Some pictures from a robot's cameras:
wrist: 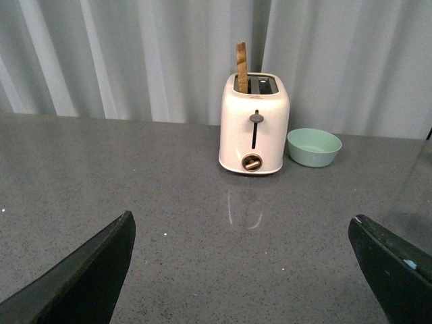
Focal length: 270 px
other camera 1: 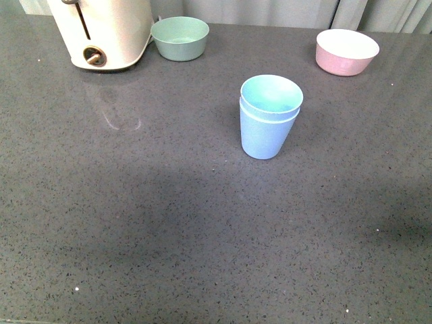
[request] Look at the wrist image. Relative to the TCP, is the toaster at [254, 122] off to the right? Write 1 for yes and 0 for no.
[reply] 1
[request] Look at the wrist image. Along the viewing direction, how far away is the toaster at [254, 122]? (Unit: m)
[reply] 0.472
